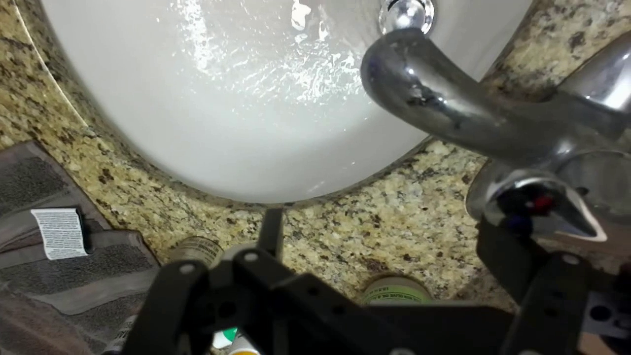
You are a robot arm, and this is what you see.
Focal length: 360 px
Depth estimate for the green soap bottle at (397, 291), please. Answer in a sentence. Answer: Seen from the camera, the green soap bottle at (397, 291) lies at a depth of 0.317m.
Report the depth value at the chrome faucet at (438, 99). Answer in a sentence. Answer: The chrome faucet at (438, 99) has a depth from the camera of 0.167m.
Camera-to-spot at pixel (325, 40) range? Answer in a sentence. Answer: The z-distance from the camera to the spot at pixel (325, 40) is 0.375m.
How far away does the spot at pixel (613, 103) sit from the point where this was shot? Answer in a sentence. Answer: Measured from the camera, the spot at pixel (613, 103) is 0.204m away.
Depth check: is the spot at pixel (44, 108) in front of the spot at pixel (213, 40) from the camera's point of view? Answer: yes
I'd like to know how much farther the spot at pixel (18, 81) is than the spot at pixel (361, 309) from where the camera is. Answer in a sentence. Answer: Measured from the camera, the spot at pixel (18, 81) sits behind the spot at pixel (361, 309) by 0.217m.
